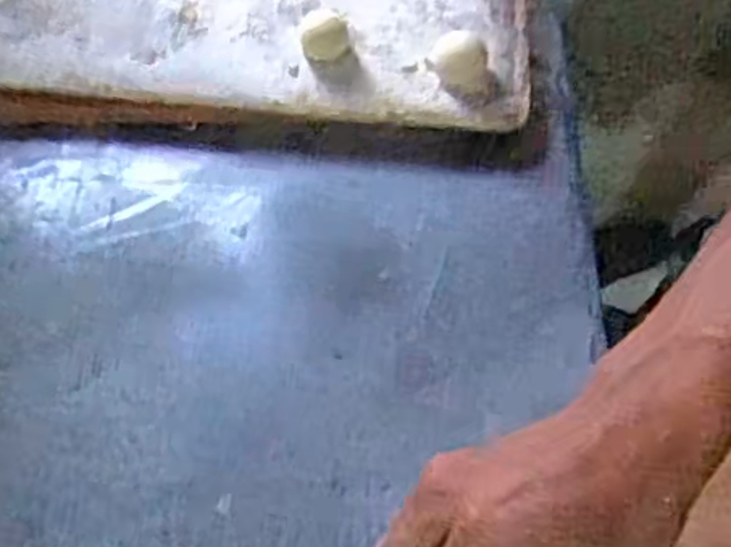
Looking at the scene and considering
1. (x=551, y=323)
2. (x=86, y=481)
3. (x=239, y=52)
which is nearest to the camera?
(x=86, y=481)

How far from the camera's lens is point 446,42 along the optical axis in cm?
56.7

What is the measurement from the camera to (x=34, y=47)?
1.837 ft

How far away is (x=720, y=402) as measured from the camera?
1.126 ft

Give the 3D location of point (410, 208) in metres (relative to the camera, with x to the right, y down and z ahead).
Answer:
(0.026, -0.038, 0.550)

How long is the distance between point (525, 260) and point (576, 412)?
0.18m

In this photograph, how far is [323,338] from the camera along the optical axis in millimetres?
509

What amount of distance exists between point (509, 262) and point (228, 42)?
22.2 cm

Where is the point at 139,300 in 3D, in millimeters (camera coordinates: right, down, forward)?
(-127, 16, 509)

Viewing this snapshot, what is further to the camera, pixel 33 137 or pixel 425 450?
pixel 33 137

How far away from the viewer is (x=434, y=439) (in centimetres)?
49.1

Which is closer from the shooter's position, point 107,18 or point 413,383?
point 413,383

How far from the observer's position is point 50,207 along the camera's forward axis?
20.88 inches

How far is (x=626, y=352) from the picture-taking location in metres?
0.38

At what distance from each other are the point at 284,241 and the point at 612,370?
21.7 centimetres

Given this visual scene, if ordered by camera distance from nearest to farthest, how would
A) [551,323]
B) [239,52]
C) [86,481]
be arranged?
[86,481] → [551,323] → [239,52]

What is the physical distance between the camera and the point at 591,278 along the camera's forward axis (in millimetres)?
536

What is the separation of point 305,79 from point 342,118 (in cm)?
3.4

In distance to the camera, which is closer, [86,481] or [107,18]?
[86,481]

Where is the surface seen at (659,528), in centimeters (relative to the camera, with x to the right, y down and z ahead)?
(9.7, 8.5, 33.7)

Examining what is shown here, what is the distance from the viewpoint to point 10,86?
54.6cm

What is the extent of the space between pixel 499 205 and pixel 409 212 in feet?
0.17

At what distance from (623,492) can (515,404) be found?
6.82 inches
